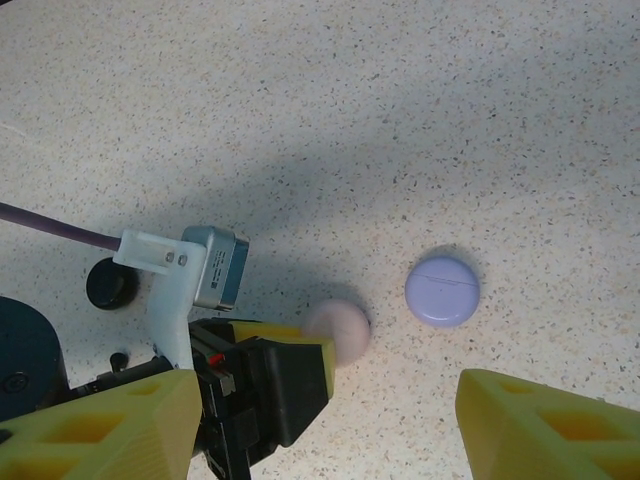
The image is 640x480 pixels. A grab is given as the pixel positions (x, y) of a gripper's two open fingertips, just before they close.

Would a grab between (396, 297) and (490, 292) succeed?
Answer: Yes

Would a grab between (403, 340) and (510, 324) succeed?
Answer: No

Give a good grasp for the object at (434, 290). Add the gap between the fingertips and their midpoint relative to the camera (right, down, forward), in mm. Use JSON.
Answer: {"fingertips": [[391, 302], [494, 282]], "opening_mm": 71, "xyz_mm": [84, 34, 274]}

